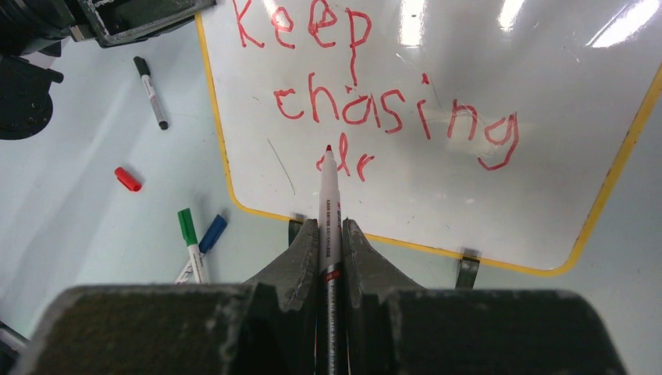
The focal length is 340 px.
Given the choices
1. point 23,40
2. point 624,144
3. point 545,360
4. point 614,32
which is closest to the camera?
point 545,360

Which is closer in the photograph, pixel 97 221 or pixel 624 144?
pixel 624 144

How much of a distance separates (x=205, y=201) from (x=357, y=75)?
238 millimetres

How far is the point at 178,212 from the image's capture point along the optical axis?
0.354 m

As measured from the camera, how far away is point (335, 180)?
0.541 feet

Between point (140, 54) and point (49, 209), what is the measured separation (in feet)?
0.832

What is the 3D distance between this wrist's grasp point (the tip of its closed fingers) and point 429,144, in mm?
132

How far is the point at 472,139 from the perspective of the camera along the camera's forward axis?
236mm

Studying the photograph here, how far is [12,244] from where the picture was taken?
0.434 m

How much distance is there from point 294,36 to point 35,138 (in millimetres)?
490

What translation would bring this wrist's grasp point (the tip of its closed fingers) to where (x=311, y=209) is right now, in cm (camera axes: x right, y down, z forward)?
(-2.0, 0.2, 16.6)

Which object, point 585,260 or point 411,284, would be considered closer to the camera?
point 411,284

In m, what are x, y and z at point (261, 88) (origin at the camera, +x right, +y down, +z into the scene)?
(-0.058, -0.081, 0.270)

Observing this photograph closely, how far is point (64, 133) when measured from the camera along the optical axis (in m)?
0.484

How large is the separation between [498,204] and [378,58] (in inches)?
5.50

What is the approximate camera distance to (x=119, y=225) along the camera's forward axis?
0.402m

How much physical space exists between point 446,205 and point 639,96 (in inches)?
5.26

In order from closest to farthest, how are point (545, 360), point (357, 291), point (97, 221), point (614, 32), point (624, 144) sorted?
point (545, 360), point (357, 291), point (614, 32), point (624, 144), point (97, 221)

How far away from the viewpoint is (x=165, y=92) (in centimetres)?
46.0

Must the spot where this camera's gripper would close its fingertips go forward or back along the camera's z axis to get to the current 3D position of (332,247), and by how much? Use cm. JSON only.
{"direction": "back", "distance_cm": 3.1}

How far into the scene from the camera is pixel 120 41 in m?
0.244

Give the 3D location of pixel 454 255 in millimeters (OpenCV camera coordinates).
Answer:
(103, 56, 284)

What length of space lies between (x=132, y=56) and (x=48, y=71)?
0.253 m

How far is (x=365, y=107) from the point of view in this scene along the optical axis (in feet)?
0.819

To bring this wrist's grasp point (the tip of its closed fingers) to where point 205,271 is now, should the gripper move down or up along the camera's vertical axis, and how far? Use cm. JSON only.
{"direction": "down", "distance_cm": 7.0}

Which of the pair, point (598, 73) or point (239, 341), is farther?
point (598, 73)

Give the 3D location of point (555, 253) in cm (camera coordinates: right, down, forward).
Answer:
(17.0, 5.0, 25.5)
